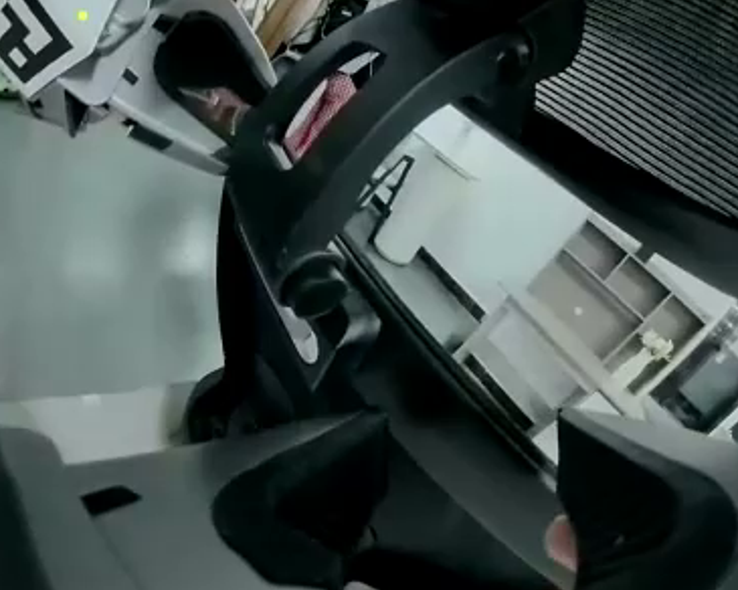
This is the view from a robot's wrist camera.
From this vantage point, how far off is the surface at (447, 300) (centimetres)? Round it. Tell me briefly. The surface at (447, 300) has a depth from the camera of 204 cm.
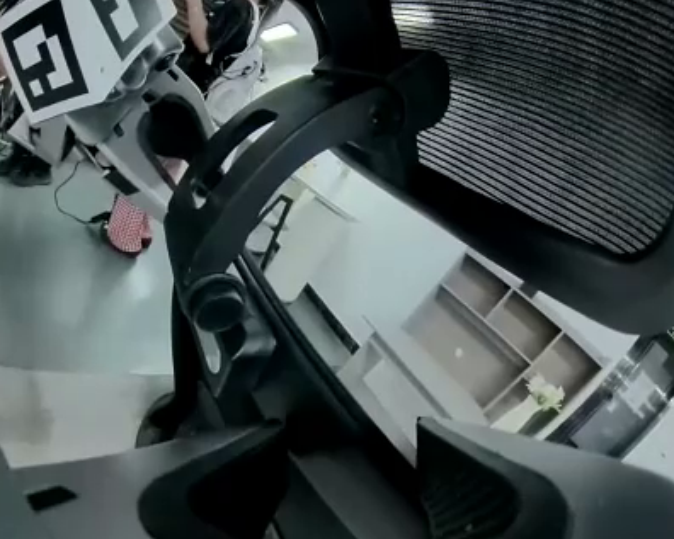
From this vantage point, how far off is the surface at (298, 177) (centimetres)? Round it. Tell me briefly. The surface at (298, 177) has a depth from the camera of 190 cm.
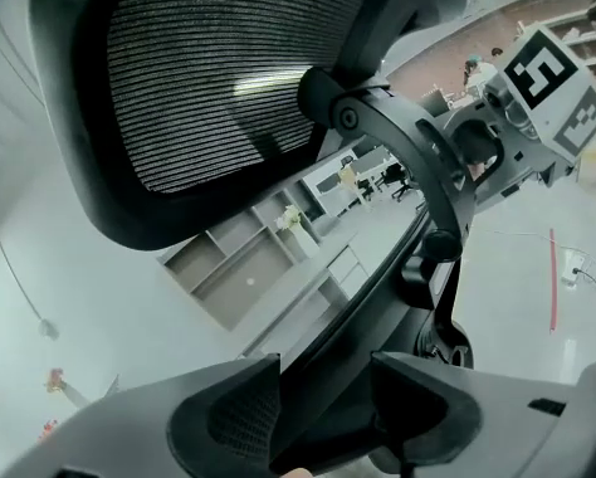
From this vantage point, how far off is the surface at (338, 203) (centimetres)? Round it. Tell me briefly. The surface at (338, 203) has a depth from the camera of 487 cm.
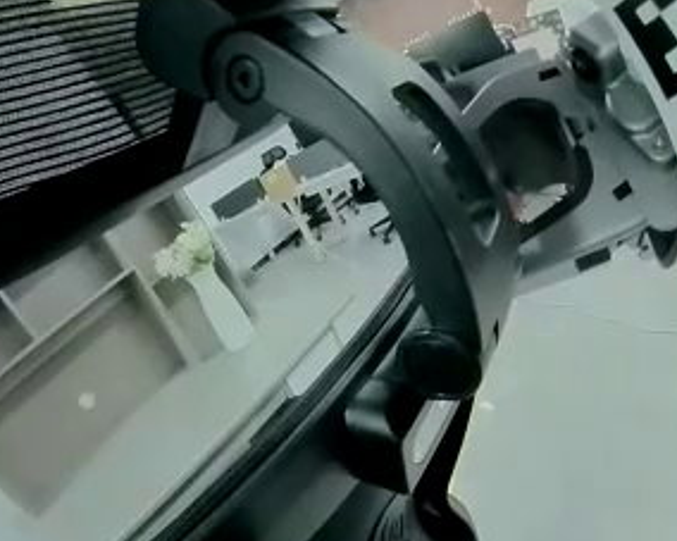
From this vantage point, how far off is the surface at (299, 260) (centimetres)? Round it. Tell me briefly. The surface at (299, 260) has a depth from the camera of 413 cm.
